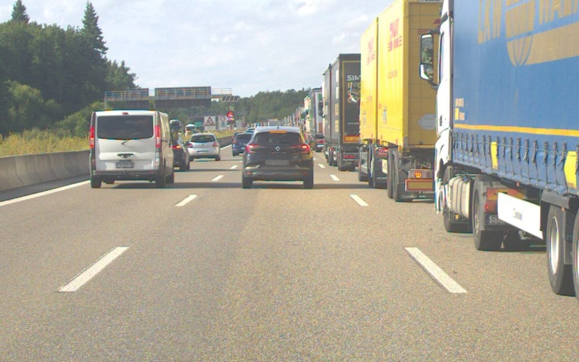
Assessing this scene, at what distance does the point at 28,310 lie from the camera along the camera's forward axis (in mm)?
14988

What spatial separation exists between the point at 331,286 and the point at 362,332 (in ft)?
12.7

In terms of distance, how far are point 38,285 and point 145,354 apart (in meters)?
5.33

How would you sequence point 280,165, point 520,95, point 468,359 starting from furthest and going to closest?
1. point 280,165
2. point 520,95
3. point 468,359

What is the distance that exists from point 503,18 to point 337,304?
6212 mm

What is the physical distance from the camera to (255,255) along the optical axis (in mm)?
20984

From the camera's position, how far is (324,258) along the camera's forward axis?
2061cm

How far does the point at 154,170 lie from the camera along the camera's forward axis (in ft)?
145

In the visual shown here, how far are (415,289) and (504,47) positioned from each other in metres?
4.47

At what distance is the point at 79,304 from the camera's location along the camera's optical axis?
1541 cm

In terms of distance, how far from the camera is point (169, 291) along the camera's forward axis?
54.6 feet

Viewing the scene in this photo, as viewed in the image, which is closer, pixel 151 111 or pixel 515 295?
pixel 515 295

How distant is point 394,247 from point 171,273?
4337 mm

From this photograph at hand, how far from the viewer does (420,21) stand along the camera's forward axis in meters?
33.1

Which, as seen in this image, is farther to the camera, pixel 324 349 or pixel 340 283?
pixel 340 283

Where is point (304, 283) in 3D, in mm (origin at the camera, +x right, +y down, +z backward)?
(144, 992, -17449)

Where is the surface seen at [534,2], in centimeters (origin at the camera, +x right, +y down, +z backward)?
(245, -177, -1795)

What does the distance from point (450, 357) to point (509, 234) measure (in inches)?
371

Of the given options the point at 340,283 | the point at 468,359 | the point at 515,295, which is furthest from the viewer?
the point at 340,283

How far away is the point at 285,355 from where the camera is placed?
11978mm

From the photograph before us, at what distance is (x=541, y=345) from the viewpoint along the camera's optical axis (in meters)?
12.5

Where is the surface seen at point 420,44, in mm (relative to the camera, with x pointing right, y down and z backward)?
(2424, -2506, -33147)
